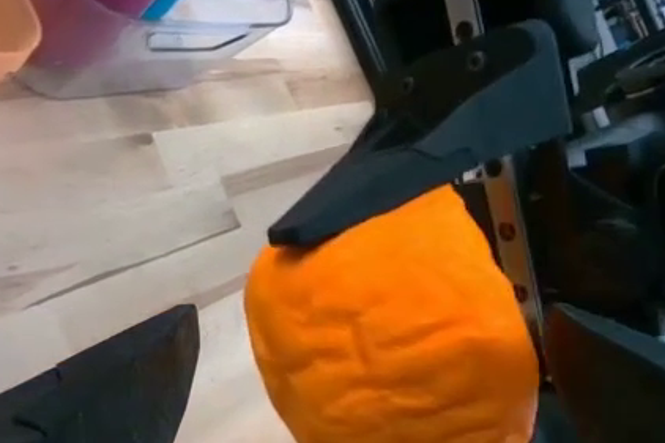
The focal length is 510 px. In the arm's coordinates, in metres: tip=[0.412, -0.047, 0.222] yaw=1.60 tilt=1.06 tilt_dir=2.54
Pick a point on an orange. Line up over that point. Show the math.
Orange: at (390, 338)
Spot straight below the gripper: (376, 322)
Error right in the picture ≈ -0.007 m (measured in the arm's xy plane; from this camera angle, the point appears right of the landing spot)
Error up in the picture ≈ -0.006 m
Picture right, in the arm's axes = (cos(yaw), sin(yaw)) = (cos(1.60), sin(1.60)) = (-0.029, 1.000)
Picture up, in the arm's axes = (-sin(yaw), cos(yaw)) = (-1.000, -0.029)
Move = error right × picture right + error up × picture up = -0.007 × (-0.029, 1.000) + (-0.006) × (-1.000, -0.029) = (0.006, -0.007) m
Goal = tip + move = (0.412, -0.047) + (0.006, -0.007) = (0.418, -0.054) m
Length of the move = √(0.006² + (-0.007)²) = 0.009 m
Lined up before the move (within 0.02 m)? 0.009 < 0.02, so yes
